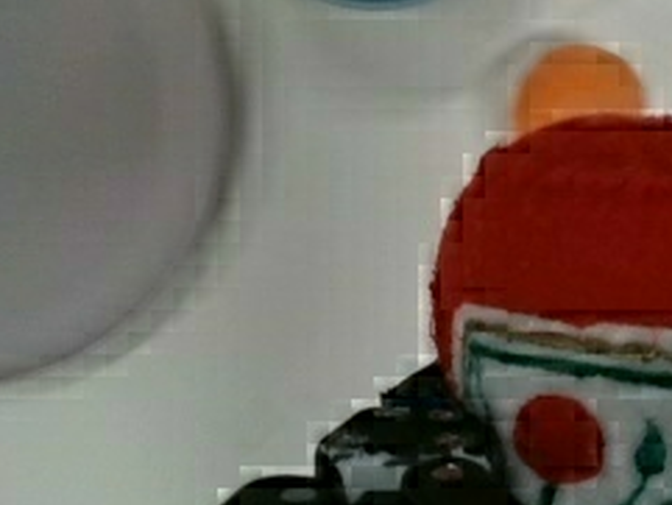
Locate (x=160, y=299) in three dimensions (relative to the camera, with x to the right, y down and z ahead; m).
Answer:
(-0.070, 0.019, 0.358)

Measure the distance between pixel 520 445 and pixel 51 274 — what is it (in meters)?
0.266

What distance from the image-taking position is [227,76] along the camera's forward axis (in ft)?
1.188

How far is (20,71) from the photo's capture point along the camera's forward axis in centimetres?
35.4

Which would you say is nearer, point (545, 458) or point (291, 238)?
point (545, 458)

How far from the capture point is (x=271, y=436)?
13.61 inches

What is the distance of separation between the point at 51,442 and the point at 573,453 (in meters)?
0.275

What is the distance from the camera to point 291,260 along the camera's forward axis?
35.4cm

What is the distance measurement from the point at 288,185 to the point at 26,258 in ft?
0.345

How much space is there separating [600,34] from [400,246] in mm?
127

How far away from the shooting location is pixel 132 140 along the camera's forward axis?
0.357 meters

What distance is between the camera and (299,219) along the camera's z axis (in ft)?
1.168

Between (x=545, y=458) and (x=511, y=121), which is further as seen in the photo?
(x=511, y=121)

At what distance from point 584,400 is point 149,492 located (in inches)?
10.16

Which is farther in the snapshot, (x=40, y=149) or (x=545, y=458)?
(x=40, y=149)

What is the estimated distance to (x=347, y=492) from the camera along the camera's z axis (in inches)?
4.54

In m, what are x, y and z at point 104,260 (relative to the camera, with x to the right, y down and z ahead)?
(-0.091, 0.003, 0.357)

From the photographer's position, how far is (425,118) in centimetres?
36.0

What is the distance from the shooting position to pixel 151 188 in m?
0.358

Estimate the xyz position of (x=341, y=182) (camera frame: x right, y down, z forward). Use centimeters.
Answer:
(0.2, -2.9, 35.7)
